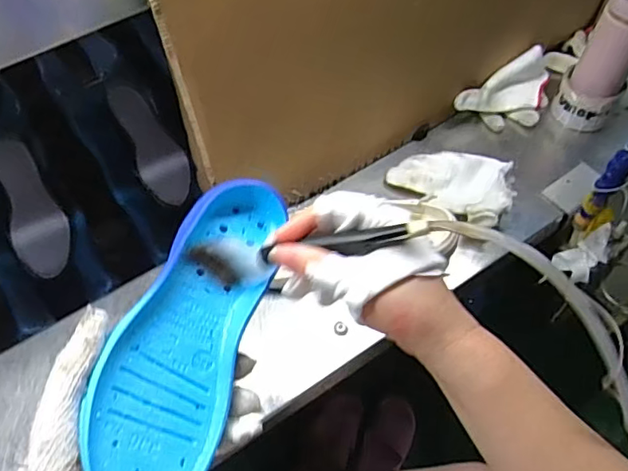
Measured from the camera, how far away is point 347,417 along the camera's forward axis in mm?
1255

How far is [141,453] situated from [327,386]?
0.323m

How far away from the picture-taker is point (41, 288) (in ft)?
2.378

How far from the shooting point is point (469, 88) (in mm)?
798

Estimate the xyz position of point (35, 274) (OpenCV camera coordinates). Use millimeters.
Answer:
(-377, 53, 720)

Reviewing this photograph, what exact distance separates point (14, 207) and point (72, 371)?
0.509m

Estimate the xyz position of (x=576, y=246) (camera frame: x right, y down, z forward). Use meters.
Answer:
(0.358, 0.015, 0.755)

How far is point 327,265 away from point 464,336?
8.8 cm

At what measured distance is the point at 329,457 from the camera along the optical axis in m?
1.204

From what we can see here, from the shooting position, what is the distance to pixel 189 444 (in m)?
0.337

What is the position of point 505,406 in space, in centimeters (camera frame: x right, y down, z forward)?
(10.7, 9.6, 30.7)

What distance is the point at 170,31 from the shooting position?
0.454 meters

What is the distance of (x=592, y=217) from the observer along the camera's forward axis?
70.3 cm

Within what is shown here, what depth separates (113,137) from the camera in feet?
2.687

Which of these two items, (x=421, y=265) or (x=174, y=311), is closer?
(x=421, y=265)

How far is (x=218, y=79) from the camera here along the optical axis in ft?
1.726

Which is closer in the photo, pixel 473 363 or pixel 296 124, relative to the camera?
pixel 473 363

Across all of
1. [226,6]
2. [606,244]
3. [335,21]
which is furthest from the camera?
[606,244]

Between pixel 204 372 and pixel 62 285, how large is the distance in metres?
0.468

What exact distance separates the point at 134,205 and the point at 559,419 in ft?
2.142

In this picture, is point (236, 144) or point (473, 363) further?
point (236, 144)

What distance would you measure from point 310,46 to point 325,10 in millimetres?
41

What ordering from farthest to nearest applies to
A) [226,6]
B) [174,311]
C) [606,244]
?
[606,244], [226,6], [174,311]
